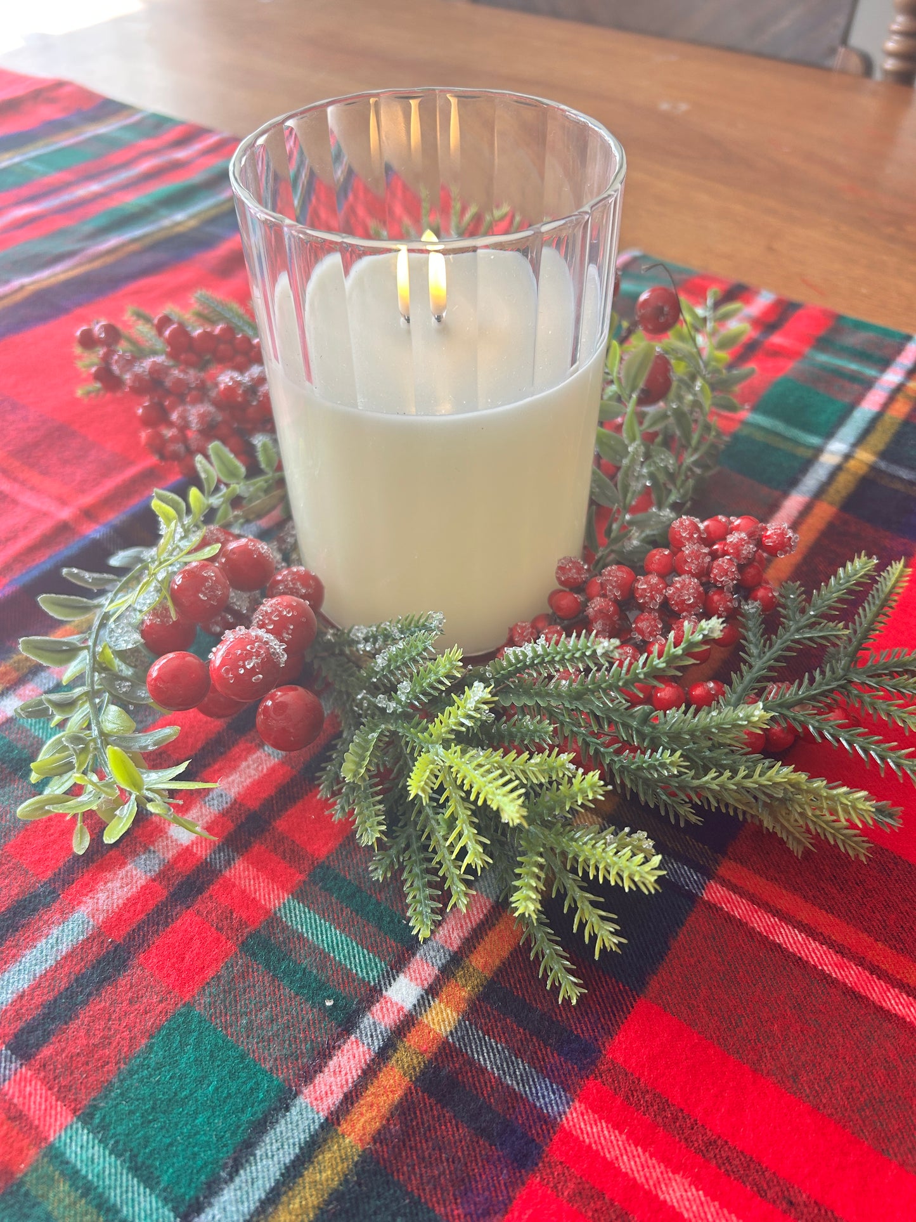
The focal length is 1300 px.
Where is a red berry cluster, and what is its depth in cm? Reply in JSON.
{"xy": [668, 600], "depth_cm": 35.6}
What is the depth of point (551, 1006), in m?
0.31
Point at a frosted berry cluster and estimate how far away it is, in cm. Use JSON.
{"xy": [243, 644], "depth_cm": 33.4}
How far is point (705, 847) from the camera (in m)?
0.34
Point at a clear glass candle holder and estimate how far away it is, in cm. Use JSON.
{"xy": [436, 342], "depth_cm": 35.0}
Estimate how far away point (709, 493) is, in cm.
45.6
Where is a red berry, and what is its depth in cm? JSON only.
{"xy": [246, 664], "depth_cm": 33.2}
